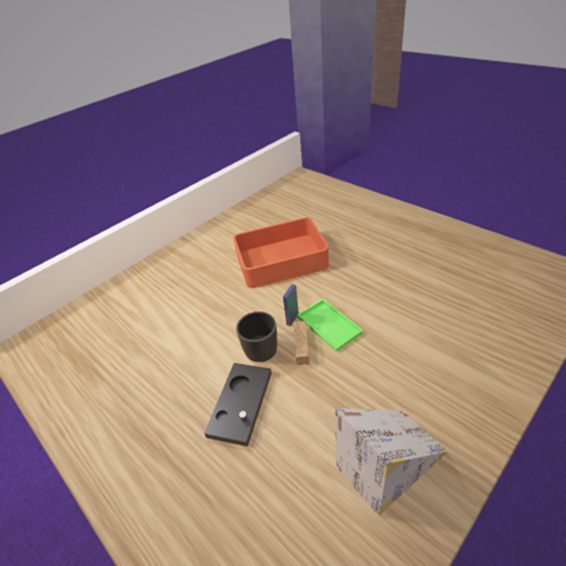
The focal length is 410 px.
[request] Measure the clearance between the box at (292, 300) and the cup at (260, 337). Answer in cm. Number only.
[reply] 3.9
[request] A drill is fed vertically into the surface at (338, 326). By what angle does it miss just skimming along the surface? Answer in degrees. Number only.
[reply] 90
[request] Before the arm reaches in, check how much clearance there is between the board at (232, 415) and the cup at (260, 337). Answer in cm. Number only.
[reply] 1.6
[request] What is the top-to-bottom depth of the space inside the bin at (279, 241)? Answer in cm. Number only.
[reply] 5.2
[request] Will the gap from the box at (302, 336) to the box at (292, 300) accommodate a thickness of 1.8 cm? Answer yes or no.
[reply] No
